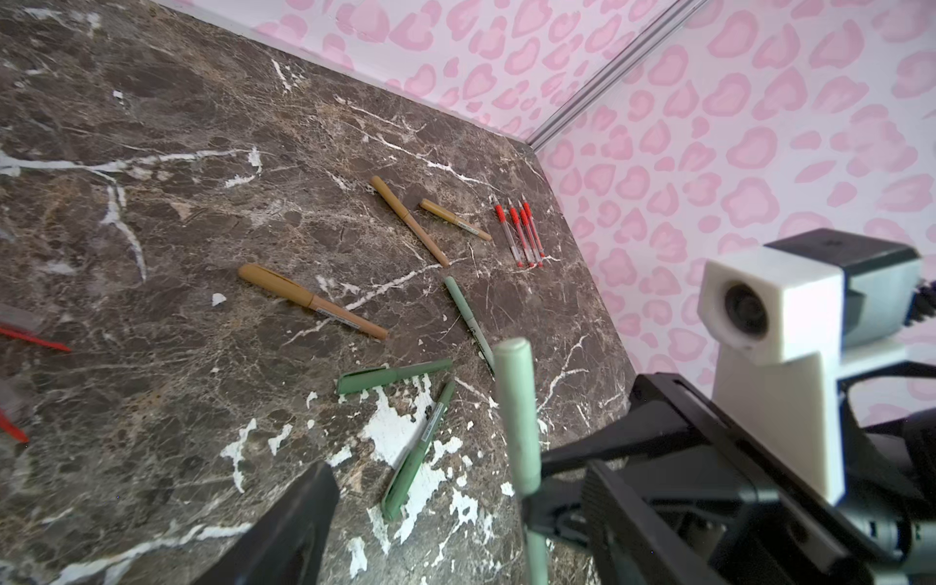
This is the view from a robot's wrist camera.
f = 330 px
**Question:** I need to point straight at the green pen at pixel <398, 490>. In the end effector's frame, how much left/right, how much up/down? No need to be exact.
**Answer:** Left by 5cm, down by 18cm

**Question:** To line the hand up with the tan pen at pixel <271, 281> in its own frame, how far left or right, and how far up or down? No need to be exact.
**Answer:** Left by 15cm, down by 3cm

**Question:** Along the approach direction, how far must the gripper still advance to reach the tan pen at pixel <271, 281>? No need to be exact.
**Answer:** 19cm

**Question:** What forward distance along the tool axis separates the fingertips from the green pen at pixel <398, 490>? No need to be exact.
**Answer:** 12cm

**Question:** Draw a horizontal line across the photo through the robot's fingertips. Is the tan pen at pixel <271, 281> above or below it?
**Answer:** Above

